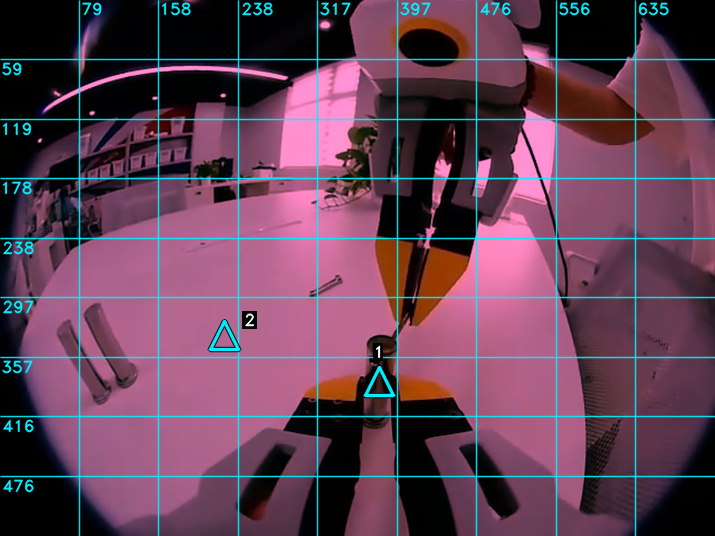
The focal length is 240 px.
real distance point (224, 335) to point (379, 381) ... 14.9 centimeters
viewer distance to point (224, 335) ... 17.1 centimeters
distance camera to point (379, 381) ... 10.4 centimeters
